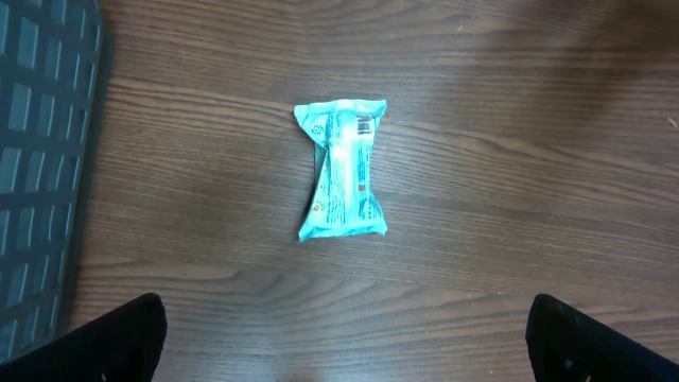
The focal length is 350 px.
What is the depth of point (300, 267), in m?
0.33
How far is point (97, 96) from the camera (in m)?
0.30
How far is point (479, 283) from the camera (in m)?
0.35
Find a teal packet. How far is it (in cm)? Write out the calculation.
Pixel: (341, 122)
Endpoints: (340, 100), (345, 235)
Apparent size = √((345 - 340)² + (235 - 100)²) = 135 px
Physical size ≈ 12.4 cm
Distance = focal length × physical size / apparent size = 350 × 12.4 / 135 = 32.1 cm
